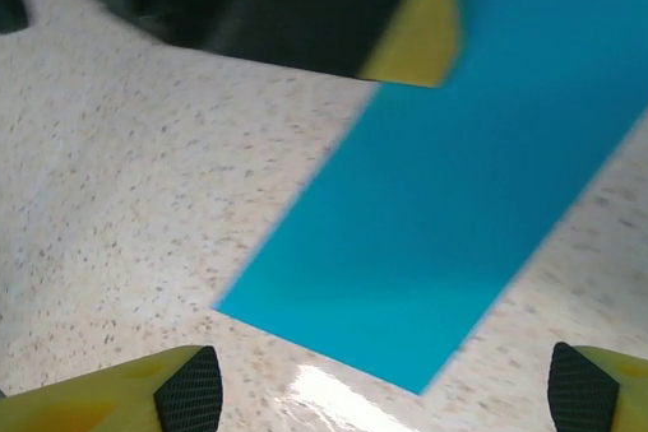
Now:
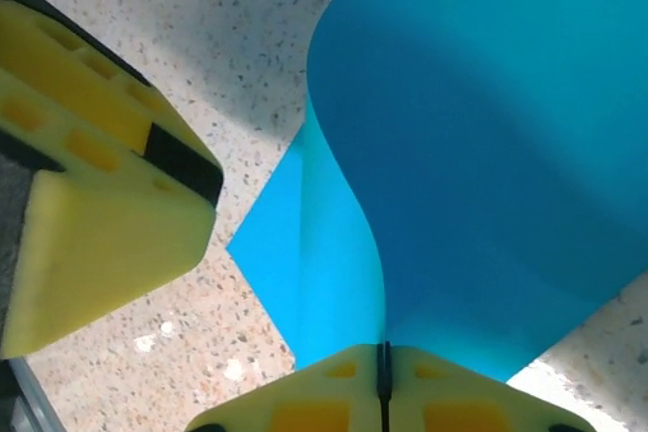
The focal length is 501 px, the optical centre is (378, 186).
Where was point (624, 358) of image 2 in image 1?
[570, 250]
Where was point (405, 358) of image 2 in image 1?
on the gripper
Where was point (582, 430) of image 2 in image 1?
on the gripper
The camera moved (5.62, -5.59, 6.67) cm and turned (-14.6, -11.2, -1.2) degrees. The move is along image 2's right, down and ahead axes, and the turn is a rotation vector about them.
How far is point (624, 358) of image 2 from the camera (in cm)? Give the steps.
In image 1: (570, 250)
Lens distortion: small
Corrected for the turn = (570, 250) rotated by (14.6, 11.2, 1.2) degrees = (693, 127)
Disparity in y = 127 - 358 = -231 px
Pixels from centre = 127 - 186 = -59 px
Depth = (focal length · move down - pixels from centre · move ahead) / disparity = (501 · (-5.59) - (-59) · 6.67) / (-231) = (-2800.59 - (-393.53)) / (-231) = -2407.06 / (-231) = 10.4 cm
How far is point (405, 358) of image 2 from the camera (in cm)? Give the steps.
In image 1: it moves with the camera, so can't triangulate
Depth by eye ≈ 8.2 cm
